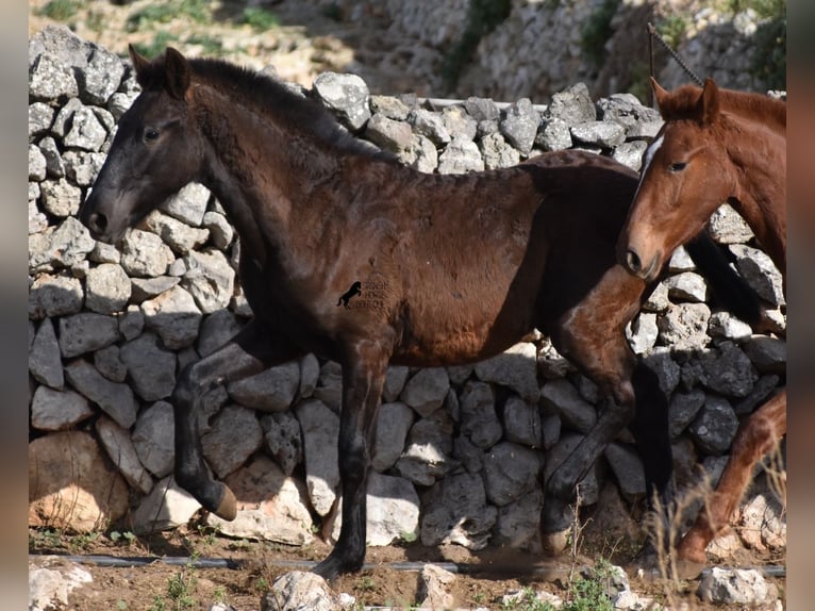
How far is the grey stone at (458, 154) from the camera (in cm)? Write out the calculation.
Opposite edges: (438, 162), (484, 162)
True span ≈ 28.4 cm
Span in pixels = 484 − 438 = 46 px
Focal length ≈ 2200 px
Depth = focal length × true span ÷ span in pixels = 2200 × 28.4 ÷ 46 = 1358.3 cm
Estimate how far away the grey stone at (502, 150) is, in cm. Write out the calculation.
Opposite edges: (493, 131), (505, 167)
True span ≈ 23.6 cm
Span in pixels = √((505 − 493)² + (167 − 131)²) = 38 px
Depth = focal length × true span ÷ span in pixels = 2200 × 23.6 ÷ 38 = 1366.3 cm
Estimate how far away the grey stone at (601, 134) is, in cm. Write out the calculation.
Opposite edges: (570, 133), (625, 133)
True span ≈ 34.3 cm
Span in pixels = 625 − 570 = 55 px
Depth = focal length × true span ÷ span in pixels = 2200 × 34.3 ÷ 55 = 1372.0 cm
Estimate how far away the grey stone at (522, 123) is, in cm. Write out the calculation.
Opposite edges: (523, 97), (523, 157)
True span ≈ 37.5 cm
Span in pixels = 157 − 97 = 60 px
Depth = focal length × true span ÷ span in pixels = 2200 × 37.5 ÷ 60 = 1375.0 cm
